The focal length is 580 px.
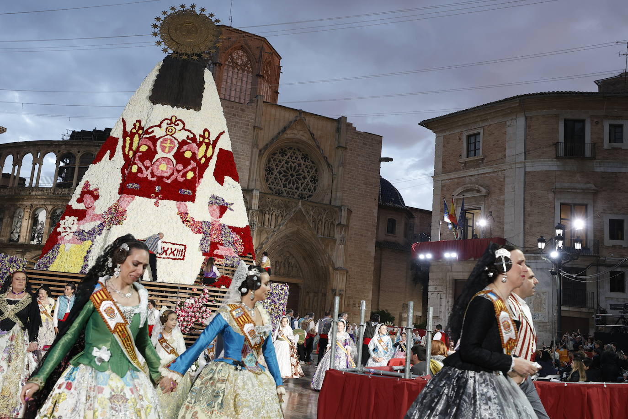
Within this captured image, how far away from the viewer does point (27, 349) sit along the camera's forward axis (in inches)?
287

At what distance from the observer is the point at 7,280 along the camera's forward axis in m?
7.23

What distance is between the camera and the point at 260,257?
25953 millimetres

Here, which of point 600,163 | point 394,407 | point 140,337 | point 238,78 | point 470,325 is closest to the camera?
point 470,325

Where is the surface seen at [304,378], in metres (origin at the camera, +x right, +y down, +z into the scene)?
(-0.24, 4.39, 14.96)

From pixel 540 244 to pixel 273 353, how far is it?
48.1 feet

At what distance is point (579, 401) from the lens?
6.76m

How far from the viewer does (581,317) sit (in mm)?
22312

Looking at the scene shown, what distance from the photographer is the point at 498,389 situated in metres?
3.12

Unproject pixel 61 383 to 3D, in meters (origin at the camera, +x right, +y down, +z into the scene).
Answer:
(-1.51, 1.04, 3.44)

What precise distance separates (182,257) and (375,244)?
1818 centimetres

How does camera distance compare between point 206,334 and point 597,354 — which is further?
point 597,354

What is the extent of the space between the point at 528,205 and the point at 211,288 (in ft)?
53.5

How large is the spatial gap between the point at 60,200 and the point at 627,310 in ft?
99.8

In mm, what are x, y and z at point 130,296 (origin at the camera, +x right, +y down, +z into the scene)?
(-1221, 578, 3840)

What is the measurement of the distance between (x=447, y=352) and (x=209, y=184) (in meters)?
8.00

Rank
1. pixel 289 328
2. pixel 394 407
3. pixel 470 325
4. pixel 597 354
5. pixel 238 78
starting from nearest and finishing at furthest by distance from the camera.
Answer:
pixel 470 325, pixel 394 407, pixel 597 354, pixel 289 328, pixel 238 78

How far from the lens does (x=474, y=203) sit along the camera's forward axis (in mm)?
25406

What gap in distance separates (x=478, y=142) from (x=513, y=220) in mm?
4266

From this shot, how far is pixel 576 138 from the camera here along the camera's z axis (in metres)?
24.1

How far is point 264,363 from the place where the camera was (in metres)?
4.81

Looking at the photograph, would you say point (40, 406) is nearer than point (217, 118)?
Yes

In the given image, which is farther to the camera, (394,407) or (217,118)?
(217,118)
